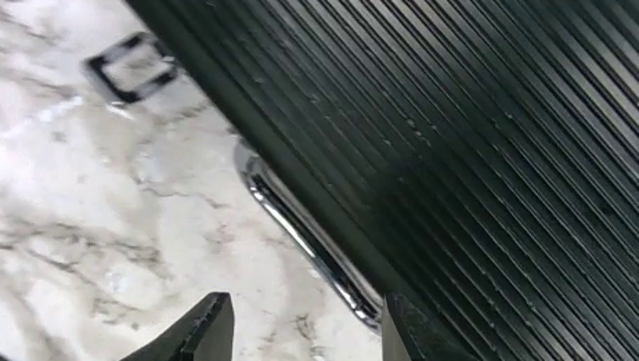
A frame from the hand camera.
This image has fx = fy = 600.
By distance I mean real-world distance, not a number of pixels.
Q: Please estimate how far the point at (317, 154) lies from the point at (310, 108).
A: 0.6 in
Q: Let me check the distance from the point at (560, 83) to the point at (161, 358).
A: 5.8 in
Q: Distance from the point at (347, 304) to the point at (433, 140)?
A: 4.3 in
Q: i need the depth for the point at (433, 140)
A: 7.9 in
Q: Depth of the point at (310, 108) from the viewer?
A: 8.3 in
